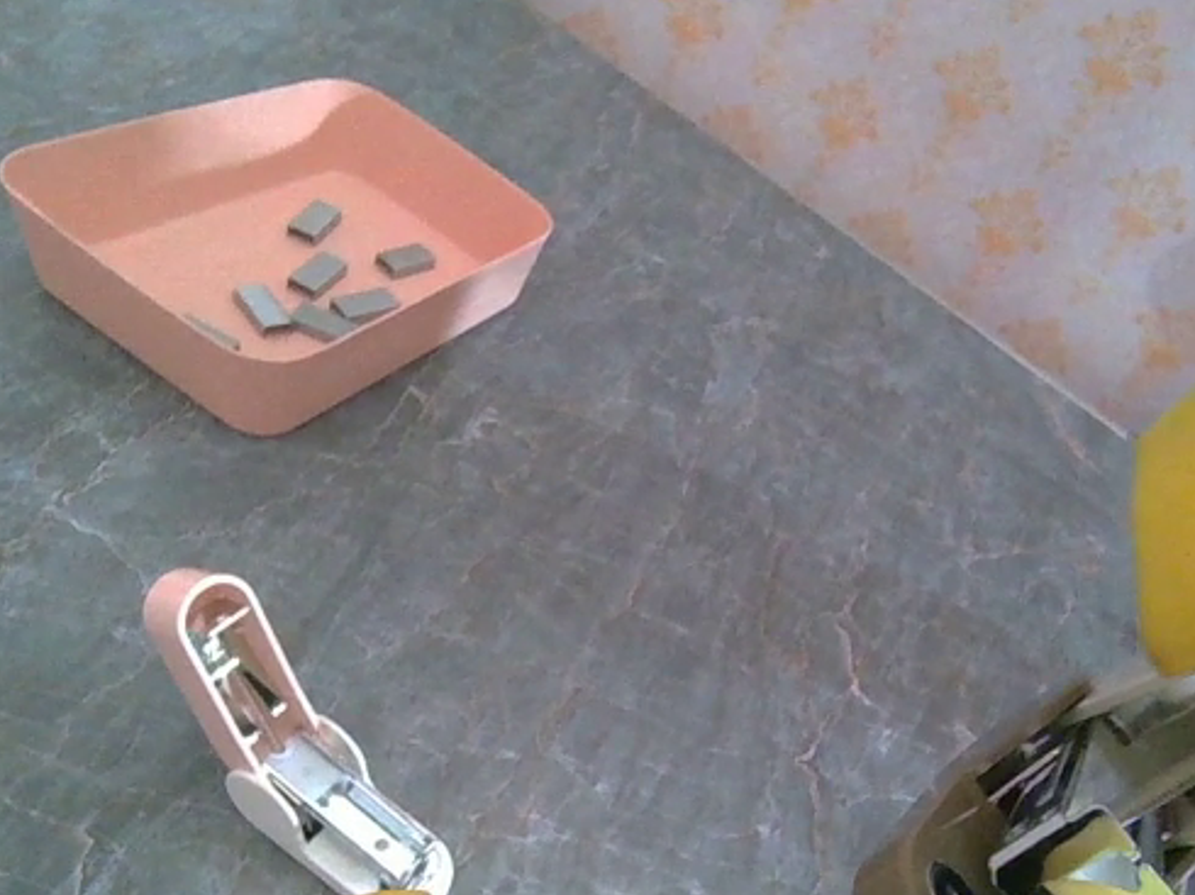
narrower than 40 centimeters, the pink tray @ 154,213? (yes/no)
yes

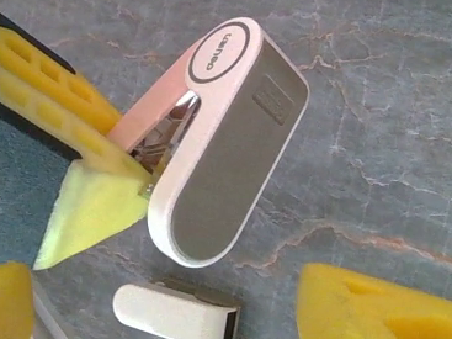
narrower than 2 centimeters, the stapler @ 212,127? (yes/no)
no

